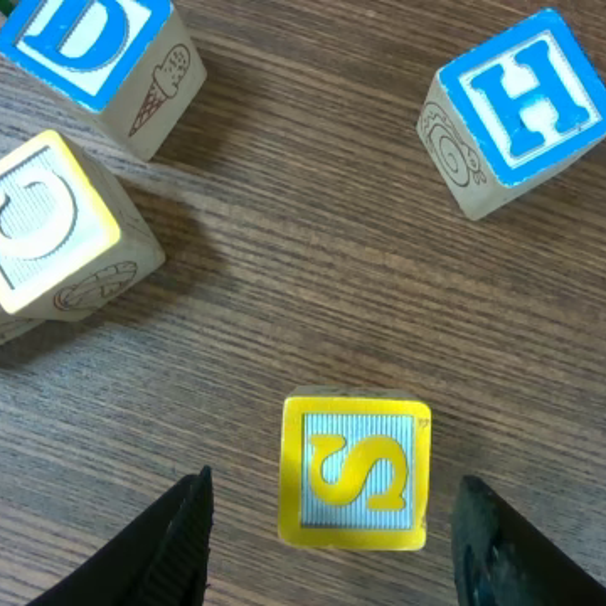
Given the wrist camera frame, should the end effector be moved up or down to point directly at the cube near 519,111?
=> up
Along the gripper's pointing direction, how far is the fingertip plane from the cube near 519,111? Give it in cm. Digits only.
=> 4.9
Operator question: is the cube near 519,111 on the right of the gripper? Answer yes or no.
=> yes
